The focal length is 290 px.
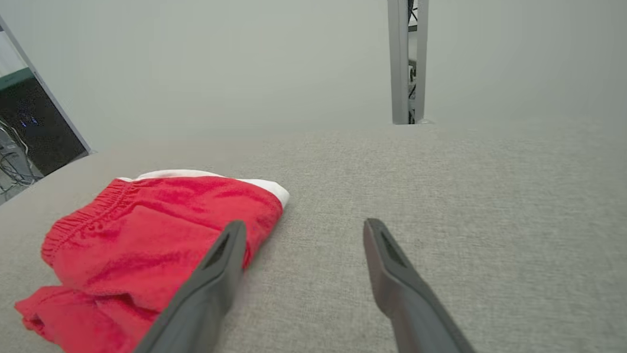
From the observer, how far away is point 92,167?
454 mm

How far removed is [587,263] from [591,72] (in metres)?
0.487

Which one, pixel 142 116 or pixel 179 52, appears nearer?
pixel 179 52

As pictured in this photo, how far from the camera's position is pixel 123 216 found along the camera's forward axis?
0.580ft

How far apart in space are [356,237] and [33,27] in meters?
0.948

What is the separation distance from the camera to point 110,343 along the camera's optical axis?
142mm

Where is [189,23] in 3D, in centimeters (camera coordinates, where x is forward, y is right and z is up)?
(58.3, -25.3, 31.4)

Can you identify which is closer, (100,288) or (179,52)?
(100,288)

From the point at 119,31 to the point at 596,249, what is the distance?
83.8cm

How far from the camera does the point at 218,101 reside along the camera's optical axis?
2.232 ft

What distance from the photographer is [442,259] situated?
0.594 ft

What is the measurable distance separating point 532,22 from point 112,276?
2.044 ft

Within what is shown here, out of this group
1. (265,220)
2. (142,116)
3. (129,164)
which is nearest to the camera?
(265,220)

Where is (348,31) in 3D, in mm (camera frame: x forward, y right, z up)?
(534, 63, 264)

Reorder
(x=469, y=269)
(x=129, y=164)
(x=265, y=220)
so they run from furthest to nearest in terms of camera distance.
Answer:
1. (x=129, y=164)
2. (x=265, y=220)
3. (x=469, y=269)

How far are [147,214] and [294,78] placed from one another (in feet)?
1.615

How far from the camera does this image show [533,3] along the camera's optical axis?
447 mm

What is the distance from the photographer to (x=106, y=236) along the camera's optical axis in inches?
6.57

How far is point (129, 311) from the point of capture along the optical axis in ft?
0.472

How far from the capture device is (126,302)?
14.9cm

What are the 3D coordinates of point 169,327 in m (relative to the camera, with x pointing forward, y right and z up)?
(0.062, -0.031, -0.033)

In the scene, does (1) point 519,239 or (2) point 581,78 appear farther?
(2) point 581,78

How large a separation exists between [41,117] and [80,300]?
1692mm
